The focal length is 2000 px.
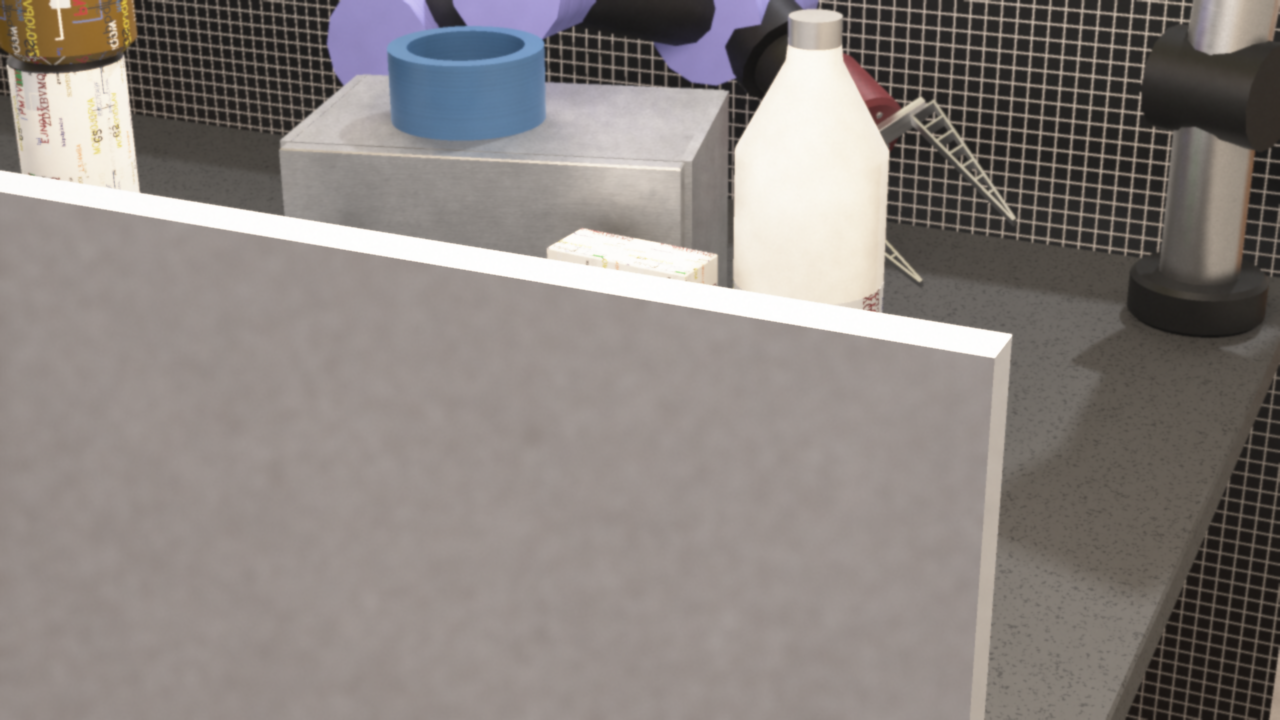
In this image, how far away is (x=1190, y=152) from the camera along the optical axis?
1.453m

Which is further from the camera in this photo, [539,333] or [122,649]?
[122,649]

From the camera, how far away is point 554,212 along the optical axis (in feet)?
4.020

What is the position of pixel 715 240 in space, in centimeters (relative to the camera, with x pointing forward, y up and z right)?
(133.6, 8.0, 5.1)

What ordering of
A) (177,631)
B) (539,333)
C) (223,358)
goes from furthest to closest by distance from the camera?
(177,631), (223,358), (539,333)

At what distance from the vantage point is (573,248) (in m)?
1.171

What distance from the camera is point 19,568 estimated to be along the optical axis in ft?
2.791

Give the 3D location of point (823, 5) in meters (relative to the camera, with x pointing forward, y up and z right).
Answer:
(1.802, 0.320, 0.166)

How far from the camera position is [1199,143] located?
1.446m

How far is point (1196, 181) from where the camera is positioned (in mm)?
1457

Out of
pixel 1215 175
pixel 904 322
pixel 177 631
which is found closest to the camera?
pixel 904 322

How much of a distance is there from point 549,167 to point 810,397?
0.587 metres

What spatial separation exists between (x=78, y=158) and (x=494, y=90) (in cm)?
25.6

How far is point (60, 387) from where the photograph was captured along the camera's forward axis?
2.624 ft

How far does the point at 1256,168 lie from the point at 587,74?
63.3 centimetres

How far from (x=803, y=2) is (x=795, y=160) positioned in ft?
1.547

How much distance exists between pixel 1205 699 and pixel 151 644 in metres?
1.311

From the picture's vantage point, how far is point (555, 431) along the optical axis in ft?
2.304

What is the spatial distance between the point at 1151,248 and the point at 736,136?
15.71 inches

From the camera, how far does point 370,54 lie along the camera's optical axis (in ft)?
4.910

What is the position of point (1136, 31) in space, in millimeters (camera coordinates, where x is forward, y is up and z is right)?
(1690, 278, 420)

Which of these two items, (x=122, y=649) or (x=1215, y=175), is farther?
(x=1215, y=175)
